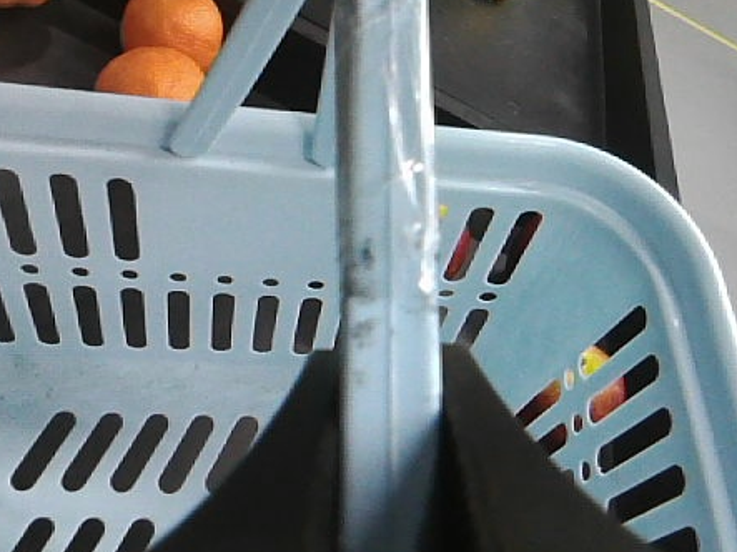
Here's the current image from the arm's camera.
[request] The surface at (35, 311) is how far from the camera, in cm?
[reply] 31.6 cm.
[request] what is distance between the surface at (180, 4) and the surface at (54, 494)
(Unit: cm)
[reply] 38.0 cm.
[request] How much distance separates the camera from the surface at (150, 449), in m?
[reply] 0.343 m.
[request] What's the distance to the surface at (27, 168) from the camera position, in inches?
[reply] 9.7 in.
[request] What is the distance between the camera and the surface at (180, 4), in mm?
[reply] 587 mm.
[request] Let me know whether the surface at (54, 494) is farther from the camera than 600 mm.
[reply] No.
